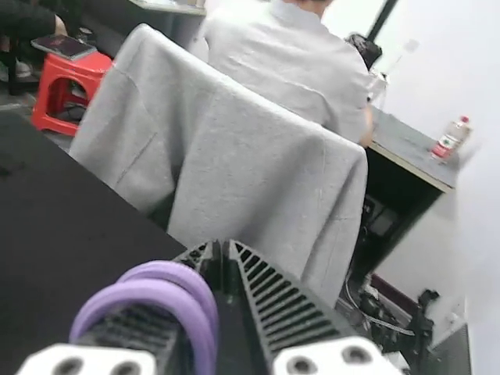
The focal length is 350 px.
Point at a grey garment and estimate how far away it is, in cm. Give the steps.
Position in the image: (259, 177)
Edges: (96, 96), (354, 242)
Apparent span = √((354 - 96)² + (242 - 96)²) = 296 px
Actual span ≈ 54.5 cm
Distance from the camera = focal length · actual span / apparent span = 350 · 54.5 / 296 = 64.4 cm
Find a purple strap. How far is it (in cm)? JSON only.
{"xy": [164, 294], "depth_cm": 9.3}
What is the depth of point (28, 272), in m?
0.412
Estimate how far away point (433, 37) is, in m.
1.636
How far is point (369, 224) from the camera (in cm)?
189.6
